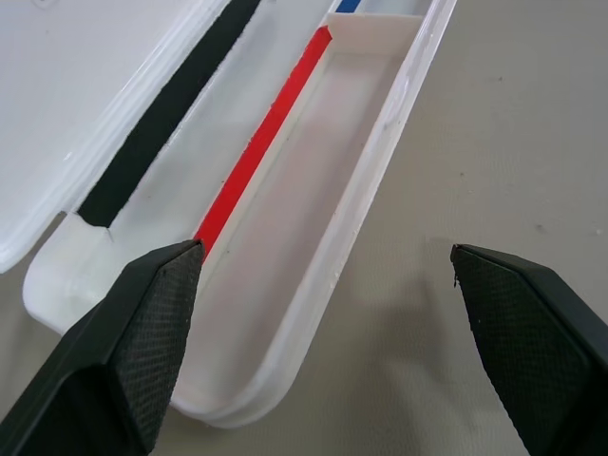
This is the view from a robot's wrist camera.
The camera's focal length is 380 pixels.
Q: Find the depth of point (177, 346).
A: 8.0 cm
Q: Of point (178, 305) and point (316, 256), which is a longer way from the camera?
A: point (316, 256)
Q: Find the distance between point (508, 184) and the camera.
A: 11.6 cm
